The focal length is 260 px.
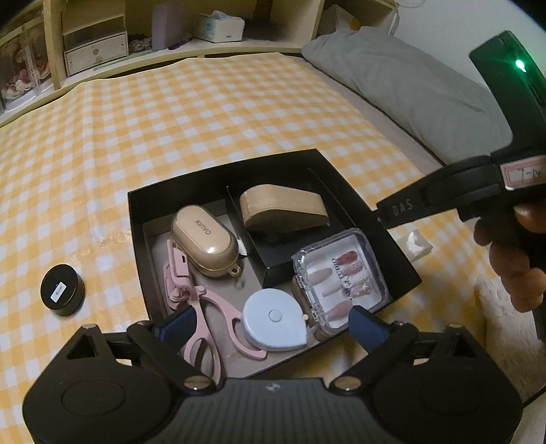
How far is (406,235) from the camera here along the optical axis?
283 mm

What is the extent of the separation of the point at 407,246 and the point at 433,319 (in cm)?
9.3

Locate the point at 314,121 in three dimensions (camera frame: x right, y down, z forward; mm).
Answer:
(75, -219, 394)

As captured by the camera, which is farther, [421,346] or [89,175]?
[89,175]

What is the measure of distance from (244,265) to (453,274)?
0.854ft

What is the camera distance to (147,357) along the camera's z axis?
0.071 m

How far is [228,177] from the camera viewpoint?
0.767 ft

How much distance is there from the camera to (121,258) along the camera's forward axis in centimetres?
22.4

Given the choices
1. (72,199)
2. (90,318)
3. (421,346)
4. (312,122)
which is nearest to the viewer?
(421,346)

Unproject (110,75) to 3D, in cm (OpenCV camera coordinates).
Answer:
(-36.2, -38.7, 38.1)

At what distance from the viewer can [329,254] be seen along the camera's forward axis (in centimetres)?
20.5

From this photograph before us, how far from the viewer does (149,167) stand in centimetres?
28.6

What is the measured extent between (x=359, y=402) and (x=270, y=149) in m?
0.331

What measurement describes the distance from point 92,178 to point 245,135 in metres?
0.223

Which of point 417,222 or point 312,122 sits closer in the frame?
point 417,222

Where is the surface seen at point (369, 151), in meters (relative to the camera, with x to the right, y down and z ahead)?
(0.163, -0.160, 0.375)

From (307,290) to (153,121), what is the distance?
343mm

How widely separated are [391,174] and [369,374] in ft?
1.209

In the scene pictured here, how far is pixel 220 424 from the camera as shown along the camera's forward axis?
0.045 metres

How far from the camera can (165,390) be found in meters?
0.054

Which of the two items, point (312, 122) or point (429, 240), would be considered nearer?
point (429, 240)

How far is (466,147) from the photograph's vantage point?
36.0cm

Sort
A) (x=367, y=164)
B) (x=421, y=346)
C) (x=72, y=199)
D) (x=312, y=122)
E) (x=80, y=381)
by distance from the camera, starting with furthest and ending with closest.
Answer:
(x=312, y=122) → (x=367, y=164) → (x=72, y=199) → (x=421, y=346) → (x=80, y=381)
